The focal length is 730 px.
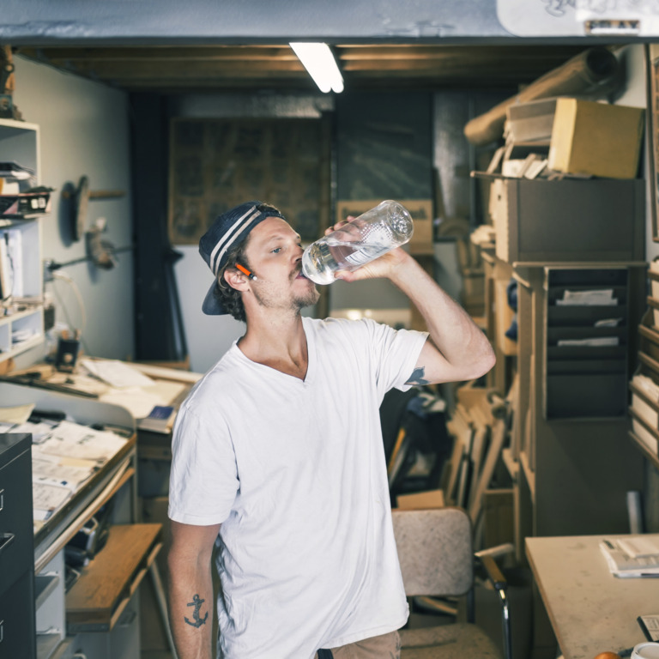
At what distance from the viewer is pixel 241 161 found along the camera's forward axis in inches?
252

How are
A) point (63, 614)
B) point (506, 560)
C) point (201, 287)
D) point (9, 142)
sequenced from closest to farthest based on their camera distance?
point (63, 614) < point (9, 142) < point (506, 560) < point (201, 287)

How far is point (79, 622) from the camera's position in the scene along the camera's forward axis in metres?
2.57

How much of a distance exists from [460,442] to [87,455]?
267cm

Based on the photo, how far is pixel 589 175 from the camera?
9.84 ft

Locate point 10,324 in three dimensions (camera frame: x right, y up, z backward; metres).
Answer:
(-1.22, 0.02, -2.79)

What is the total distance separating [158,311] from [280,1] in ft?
18.1

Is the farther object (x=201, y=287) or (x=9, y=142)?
(x=201, y=287)

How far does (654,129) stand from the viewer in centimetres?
265

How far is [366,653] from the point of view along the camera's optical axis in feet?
5.68

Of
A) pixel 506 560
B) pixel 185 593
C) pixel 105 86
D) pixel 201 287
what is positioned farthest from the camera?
pixel 201 287

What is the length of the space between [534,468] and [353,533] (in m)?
1.65

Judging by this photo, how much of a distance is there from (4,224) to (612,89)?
263 centimetres

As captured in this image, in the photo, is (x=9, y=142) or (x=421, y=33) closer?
(x=421, y=33)

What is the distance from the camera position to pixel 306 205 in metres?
6.42

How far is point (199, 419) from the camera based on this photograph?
5.44ft

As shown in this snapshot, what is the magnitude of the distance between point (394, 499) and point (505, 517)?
2.18 ft

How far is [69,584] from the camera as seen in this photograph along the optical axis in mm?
2686

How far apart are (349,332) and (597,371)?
58.9 inches

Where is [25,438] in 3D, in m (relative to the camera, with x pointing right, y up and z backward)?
(-0.75, -0.27, -1.81)

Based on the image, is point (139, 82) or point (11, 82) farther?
point (139, 82)

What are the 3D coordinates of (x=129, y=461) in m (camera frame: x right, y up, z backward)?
(-0.90, -0.59, -3.30)

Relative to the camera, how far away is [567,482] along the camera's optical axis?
3.15 meters
